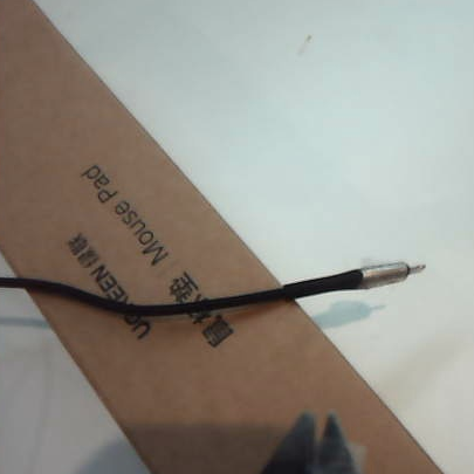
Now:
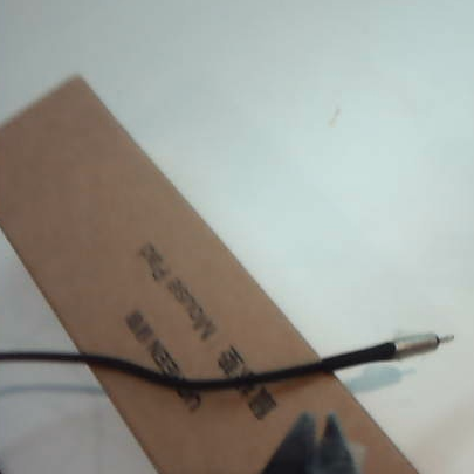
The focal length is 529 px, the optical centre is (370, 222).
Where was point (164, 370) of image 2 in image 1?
[109, 295]
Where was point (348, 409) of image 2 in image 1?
[309, 336]
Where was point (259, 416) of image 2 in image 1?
[214, 343]
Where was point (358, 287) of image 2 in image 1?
[326, 224]
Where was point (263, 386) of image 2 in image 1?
[219, 313]
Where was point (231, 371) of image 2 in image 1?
[183, 297]
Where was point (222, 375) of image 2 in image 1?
[174, 301]
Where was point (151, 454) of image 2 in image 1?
[95, 383]
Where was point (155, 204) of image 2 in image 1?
[101, 122]
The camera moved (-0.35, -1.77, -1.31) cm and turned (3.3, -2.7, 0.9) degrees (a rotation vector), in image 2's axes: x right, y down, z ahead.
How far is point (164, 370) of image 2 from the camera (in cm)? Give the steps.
Same point in image 1: (109, 295)
Lens distortion: small
With the camera's turn undone = (109, 295) rotated by (-3.3, 2.7, -0.9) degrees = (138, 328)
Disparity in y = 328 − 370 = -42 px
Pixels from centre = 328 − 222 = 106 px
Depth = (focal length × move down − pixels from centre × move ahead) ÷ disparity = (529 × (-1.77) − 106 × (-1.31)) ÷ (-42) = (-936.33 − (-138.86)) ÷ (-42) = -797.47 ÷ (-42) = 19.0 cm
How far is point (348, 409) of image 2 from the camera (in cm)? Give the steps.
Same point in image 1: (309, 336)
Lens distortion: small
With the camera's turn undone = (309, 336) rotated by (-3.3, 2.7, -0.9) degrees = (336, 369)
Disparity in y = 369 − 409 = -40 px
Pixels from centre = 369 − 222 = 147 px
Depth = (focal length × move down − pixels from centre × move ahead) ÷ disparity = (529 × (-1.77) − 147 × (-1.31)) ÷ (-40) = (-936.33 − (-192.57)) ÷ (-40) = -743.76 ÷ (-40) = 18.6 cm
